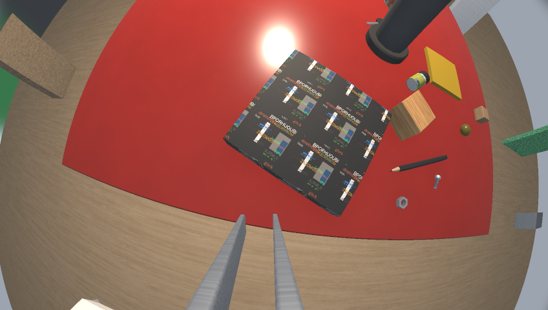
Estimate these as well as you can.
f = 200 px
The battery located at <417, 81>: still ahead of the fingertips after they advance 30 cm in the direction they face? Nope
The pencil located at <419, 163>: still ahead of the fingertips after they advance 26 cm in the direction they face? Nope
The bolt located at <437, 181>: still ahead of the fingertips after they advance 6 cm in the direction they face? Yep
